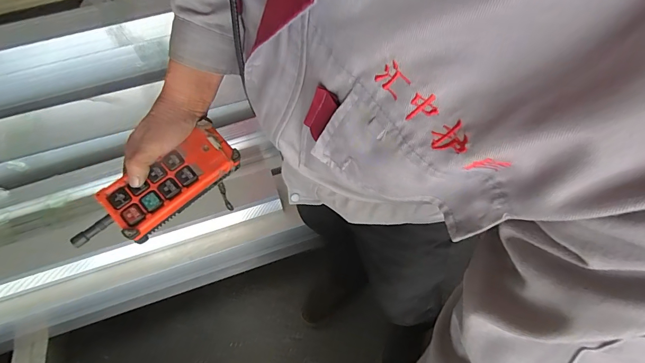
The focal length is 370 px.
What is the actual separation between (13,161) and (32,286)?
0.433 m

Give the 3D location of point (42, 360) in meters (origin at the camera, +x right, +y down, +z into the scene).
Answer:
(-0.819, 0.525, 1.070)

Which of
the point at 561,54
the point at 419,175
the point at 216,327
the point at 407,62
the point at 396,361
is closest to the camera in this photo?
the point at 561,54

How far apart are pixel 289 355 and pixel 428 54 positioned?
1.148 m

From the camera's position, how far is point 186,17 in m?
0.418

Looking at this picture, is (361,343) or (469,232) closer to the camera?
(469,232)

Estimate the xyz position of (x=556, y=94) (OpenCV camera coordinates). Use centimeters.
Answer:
(9.2, -3.4, 14.5)

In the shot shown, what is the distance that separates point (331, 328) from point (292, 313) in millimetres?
135

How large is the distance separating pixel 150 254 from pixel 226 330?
0.375 m

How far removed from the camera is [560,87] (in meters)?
0.144

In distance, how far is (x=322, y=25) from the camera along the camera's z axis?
0.634 feet

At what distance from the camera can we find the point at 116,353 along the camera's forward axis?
3.783 ft

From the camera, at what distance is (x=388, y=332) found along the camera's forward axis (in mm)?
1122

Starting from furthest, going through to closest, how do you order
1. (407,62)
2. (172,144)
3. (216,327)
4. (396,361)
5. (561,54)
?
(216,327) > (396,361) > (172,144) > (407,62) > (561,54)

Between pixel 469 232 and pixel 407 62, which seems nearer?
pixel 407 62

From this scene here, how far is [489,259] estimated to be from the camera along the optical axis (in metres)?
0.241

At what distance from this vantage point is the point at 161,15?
1.306 m

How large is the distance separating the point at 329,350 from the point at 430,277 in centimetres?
62.9

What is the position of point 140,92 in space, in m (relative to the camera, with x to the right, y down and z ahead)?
(-0.638, -0.311, 1.283)

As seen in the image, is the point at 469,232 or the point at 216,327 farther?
the point at 216,327

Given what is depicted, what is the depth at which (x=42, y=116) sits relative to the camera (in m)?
1.206

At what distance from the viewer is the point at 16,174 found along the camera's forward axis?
1.123m

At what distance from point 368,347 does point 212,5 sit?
1027 mm
